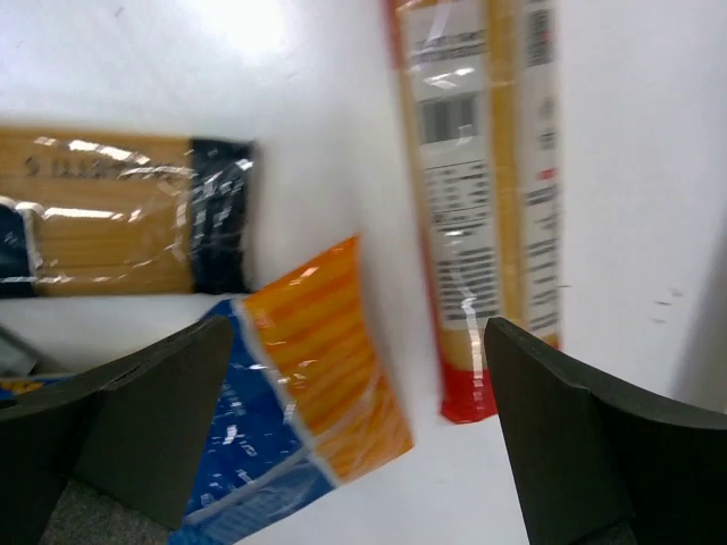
Along the camera's viewing axis, the brown pack at (115, 210) is 191 millimeters out.
The distance between the lens and the spaghetti bag at (489, 192) is 220 millimeters.
Of point (289, 85) and point (165, 469), the one farther from the camera is point (289, 85).
The photo places point (519, 286) at a depth of 241 millimeters.
